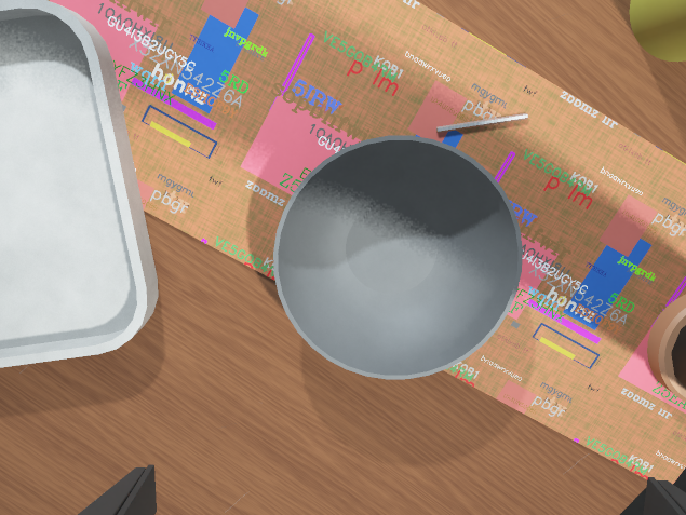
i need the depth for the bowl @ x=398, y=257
Around 457 mm
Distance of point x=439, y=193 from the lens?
Around 441 mm
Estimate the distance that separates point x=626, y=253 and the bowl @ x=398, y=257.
Around 173 mm
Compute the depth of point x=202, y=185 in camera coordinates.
Around 449 mm
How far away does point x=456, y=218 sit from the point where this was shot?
Around 445 mm
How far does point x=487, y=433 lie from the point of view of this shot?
Around 494 mm
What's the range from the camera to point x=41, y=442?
Around 491 mm
